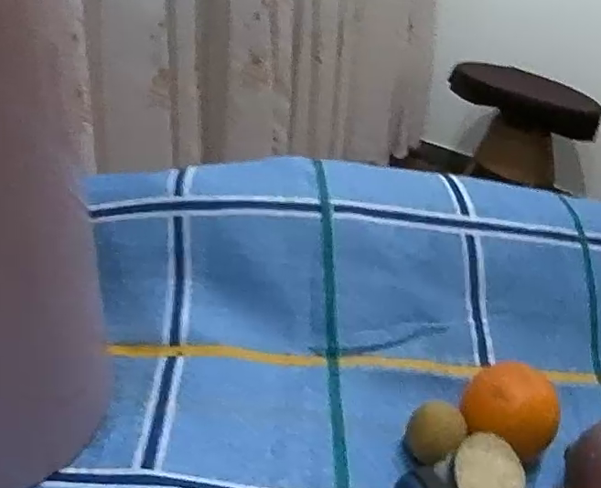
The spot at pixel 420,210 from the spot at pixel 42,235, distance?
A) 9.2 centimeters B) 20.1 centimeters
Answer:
B
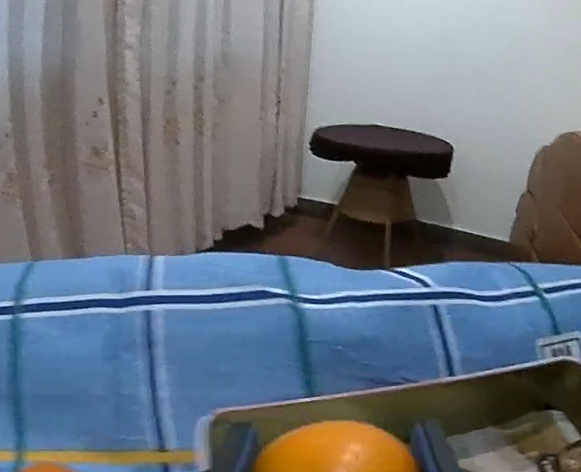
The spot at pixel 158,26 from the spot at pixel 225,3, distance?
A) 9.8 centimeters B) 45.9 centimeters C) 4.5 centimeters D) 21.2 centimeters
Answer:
B
